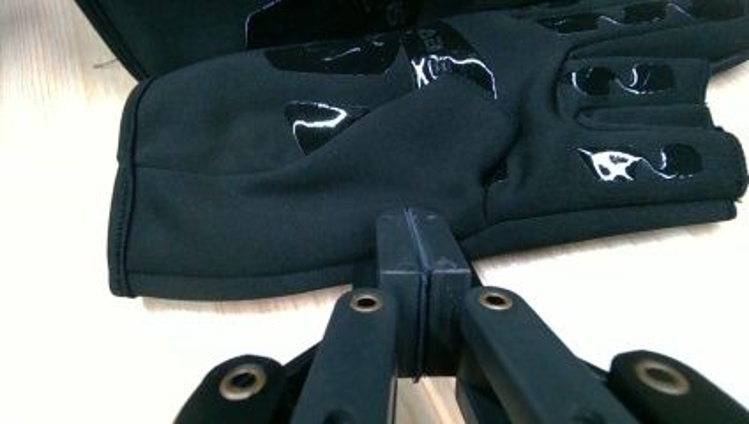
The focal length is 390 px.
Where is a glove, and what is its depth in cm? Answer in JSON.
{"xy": [522, 124], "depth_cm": 15.1}
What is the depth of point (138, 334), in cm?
13.3
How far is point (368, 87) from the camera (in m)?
0.157
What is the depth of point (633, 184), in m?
0.132
